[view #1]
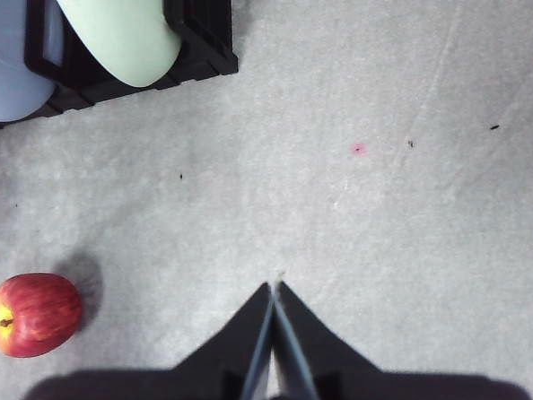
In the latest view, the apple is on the left.
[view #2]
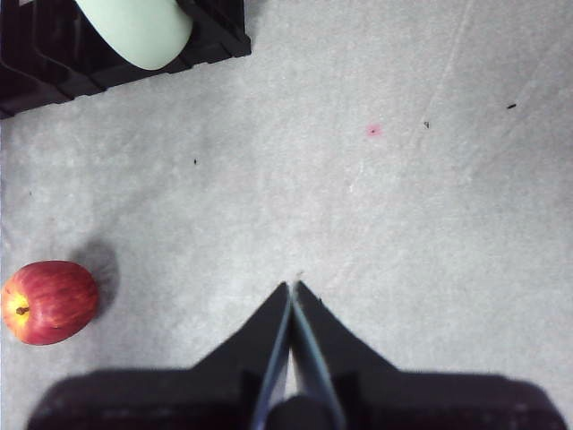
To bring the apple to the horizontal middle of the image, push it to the right.
